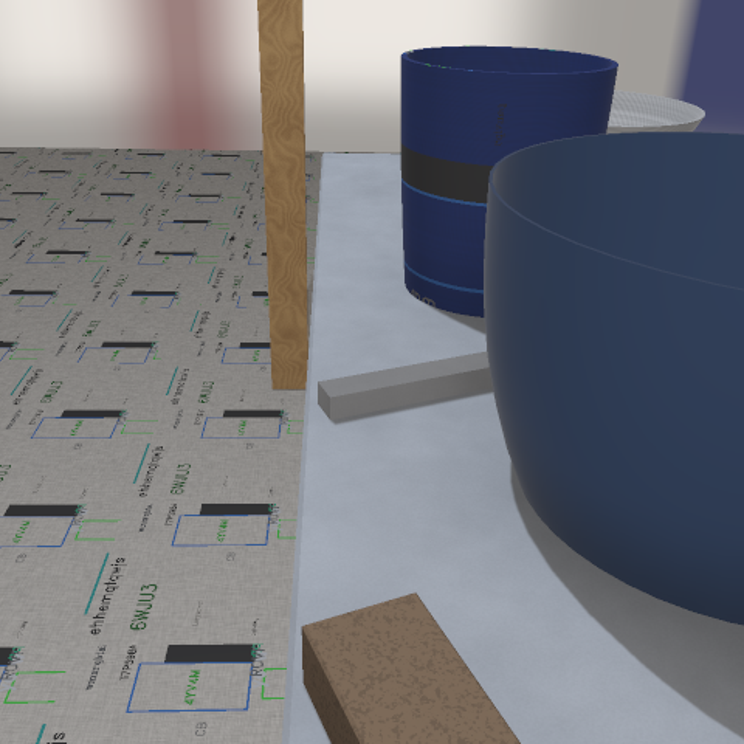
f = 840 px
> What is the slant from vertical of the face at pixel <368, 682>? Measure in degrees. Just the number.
90
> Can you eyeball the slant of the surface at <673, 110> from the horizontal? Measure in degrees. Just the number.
60
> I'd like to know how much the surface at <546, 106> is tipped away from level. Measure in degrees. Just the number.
89
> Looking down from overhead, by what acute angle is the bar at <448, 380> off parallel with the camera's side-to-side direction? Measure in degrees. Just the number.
23
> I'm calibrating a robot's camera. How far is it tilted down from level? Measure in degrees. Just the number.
27
